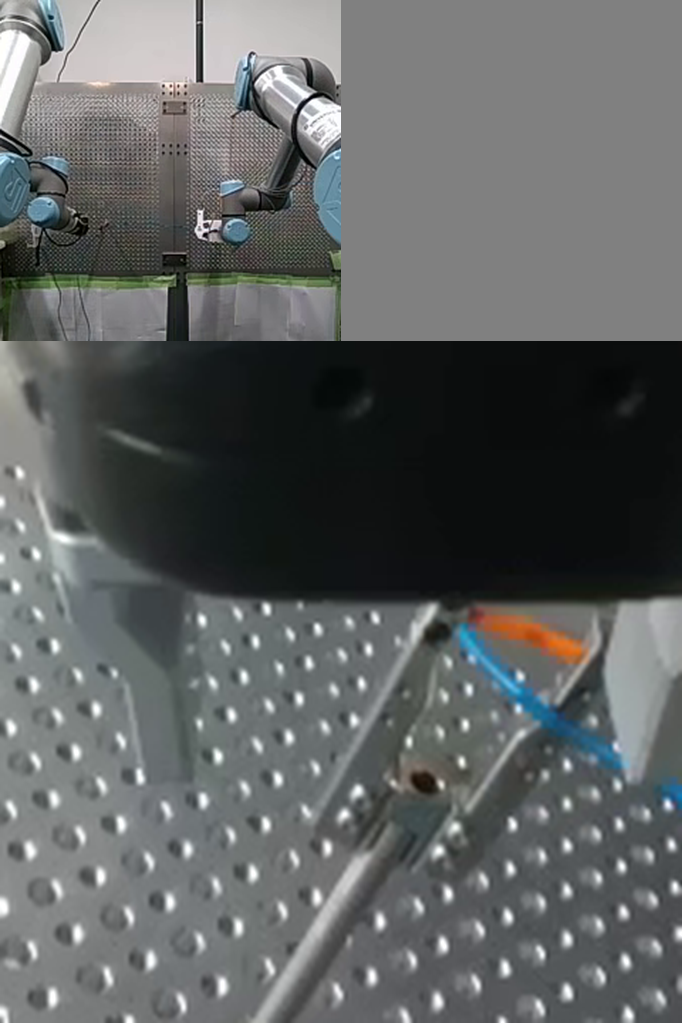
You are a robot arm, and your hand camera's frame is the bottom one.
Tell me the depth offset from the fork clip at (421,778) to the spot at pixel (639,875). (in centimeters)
18.7cm.

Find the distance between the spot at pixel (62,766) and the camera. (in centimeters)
35.1cm.

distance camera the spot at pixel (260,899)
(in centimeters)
34.4cm.

